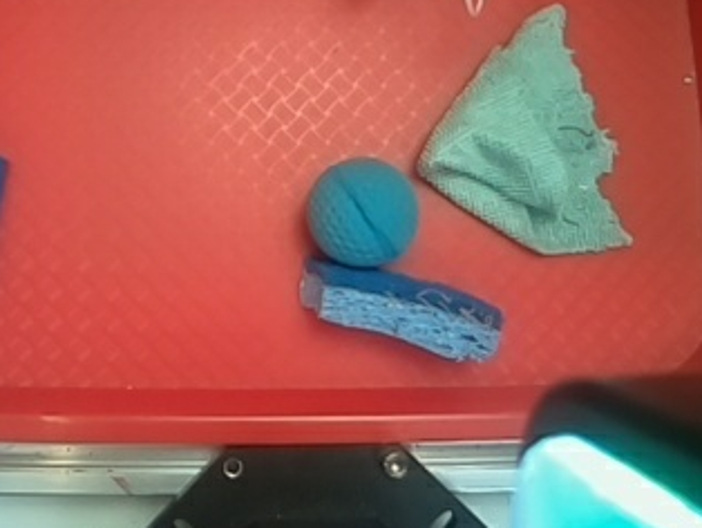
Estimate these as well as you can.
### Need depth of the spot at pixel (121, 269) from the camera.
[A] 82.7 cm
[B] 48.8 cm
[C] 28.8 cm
C

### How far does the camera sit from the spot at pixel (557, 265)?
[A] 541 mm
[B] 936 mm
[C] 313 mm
C

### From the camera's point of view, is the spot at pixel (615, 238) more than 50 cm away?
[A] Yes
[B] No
B

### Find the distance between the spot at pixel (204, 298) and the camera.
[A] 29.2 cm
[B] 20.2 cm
A

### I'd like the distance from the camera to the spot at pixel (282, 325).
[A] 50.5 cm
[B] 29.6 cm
B

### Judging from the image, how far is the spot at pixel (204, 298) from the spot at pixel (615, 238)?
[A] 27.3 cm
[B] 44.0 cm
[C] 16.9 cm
C

